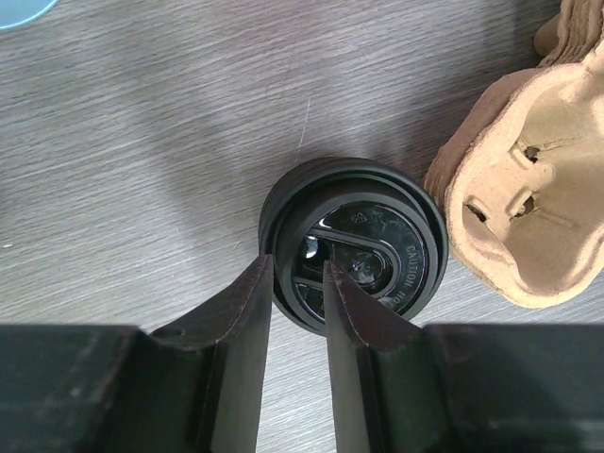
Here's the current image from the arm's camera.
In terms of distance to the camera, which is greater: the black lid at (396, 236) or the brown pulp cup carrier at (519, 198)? The brown pulp cup carrier is the farther one.
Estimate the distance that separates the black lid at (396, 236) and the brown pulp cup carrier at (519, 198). Best guess: 4.3in.
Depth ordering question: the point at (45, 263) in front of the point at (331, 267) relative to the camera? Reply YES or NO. NO
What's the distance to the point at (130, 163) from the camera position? Close to 8.0in.
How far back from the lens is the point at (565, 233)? I'd say 7.8in.
